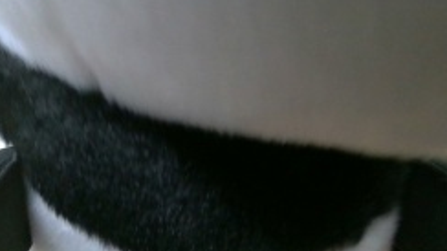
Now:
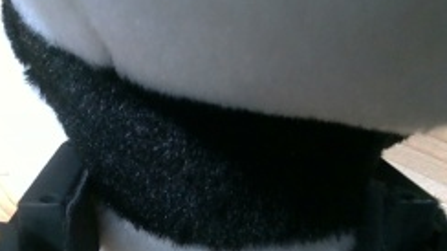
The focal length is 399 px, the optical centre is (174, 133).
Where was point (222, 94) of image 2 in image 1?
moved
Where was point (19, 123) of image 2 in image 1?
out of view
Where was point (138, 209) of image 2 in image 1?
on the gripper
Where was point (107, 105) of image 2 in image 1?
on the gripper
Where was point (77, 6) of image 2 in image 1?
moved
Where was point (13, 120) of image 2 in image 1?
hidden
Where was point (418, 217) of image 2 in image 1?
on the gripper
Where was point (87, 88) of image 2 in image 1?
on the gripper
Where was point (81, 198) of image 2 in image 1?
on the gripper
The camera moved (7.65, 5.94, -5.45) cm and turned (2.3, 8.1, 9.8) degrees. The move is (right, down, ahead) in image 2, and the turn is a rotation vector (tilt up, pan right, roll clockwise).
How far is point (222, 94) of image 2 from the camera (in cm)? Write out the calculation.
In image 1: it moved, so can't triangulate
Depth ≈ 5.4 cm
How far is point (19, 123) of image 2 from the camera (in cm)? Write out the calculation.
In image 1: out of view, so can't triangulate
Depth ≈ 20.9 cm
